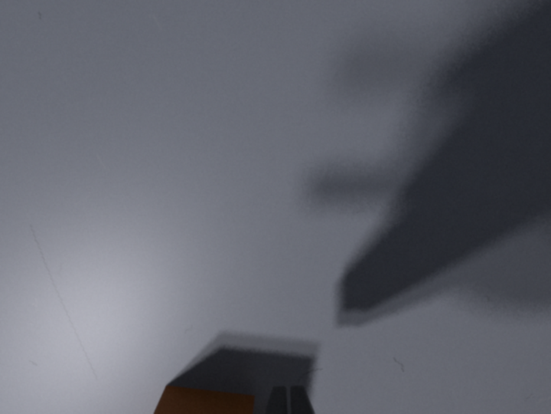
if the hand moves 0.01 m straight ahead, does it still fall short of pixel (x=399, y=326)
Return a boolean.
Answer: True
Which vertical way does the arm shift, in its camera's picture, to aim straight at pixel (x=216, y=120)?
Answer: up
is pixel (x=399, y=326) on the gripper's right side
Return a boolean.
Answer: True
